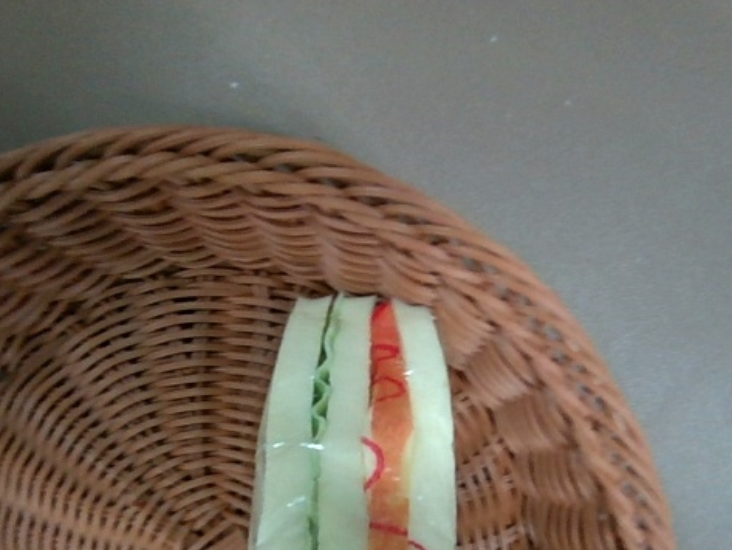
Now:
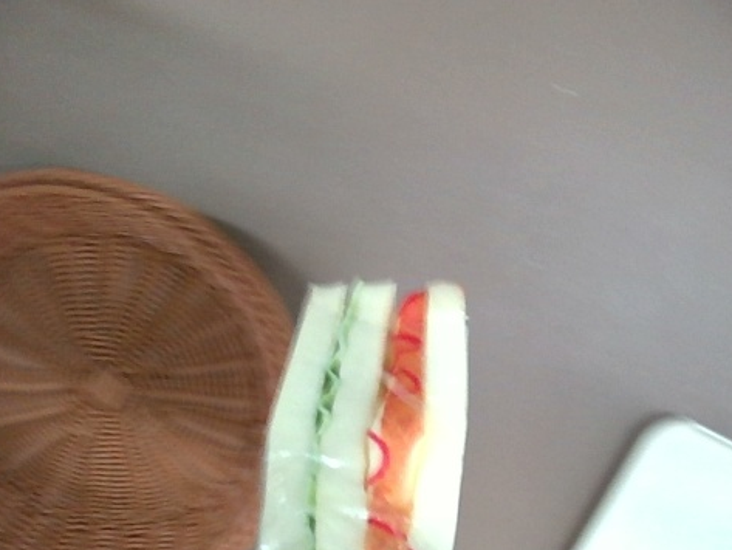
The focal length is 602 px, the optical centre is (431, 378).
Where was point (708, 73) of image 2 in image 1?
out of view
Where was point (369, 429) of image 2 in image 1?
moved
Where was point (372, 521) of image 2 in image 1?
moved
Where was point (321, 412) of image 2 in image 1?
moved
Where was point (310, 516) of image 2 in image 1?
moved
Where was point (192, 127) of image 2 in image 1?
[608, 133]
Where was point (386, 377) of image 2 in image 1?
moved
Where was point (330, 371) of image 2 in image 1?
moved
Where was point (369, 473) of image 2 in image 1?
moved
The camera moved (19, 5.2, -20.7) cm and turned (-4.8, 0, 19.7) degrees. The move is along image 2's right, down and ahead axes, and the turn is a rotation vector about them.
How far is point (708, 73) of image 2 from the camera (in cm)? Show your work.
Match in image 1: out of view, so can't triangulate
Estimated depth ≈ 42.0 cm
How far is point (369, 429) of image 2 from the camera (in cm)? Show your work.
Match in image 1: it moved, so can't triangulate
Estimated depth ≈ 13.5 cm
